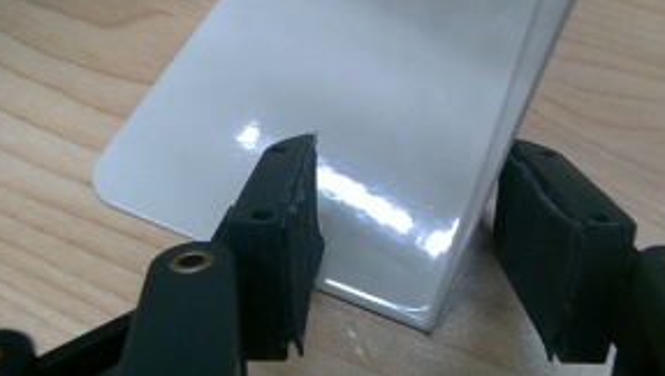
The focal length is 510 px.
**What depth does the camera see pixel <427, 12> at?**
0.13m.

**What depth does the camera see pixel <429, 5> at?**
0.13m.

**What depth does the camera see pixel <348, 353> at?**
0.10m.

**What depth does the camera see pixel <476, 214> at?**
0.10m.

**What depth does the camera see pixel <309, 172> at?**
0.09m.

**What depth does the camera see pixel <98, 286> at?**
0.11m.

